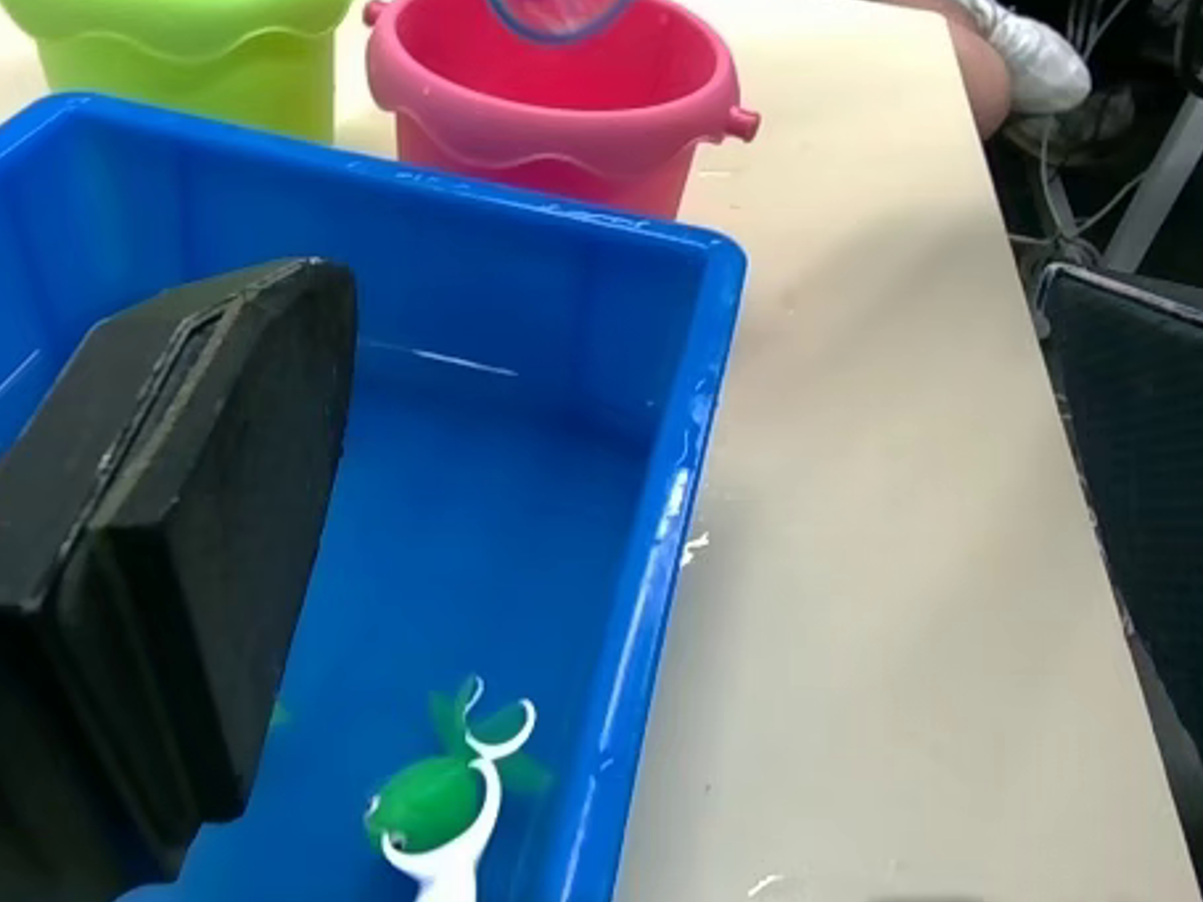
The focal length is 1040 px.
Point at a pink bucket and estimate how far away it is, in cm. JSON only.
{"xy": [596, 120], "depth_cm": 28.0}
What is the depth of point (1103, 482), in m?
0.088
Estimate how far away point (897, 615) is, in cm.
28.3
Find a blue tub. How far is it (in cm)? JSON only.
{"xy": [543, 353], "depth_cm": 28.4}
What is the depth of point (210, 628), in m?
0.063
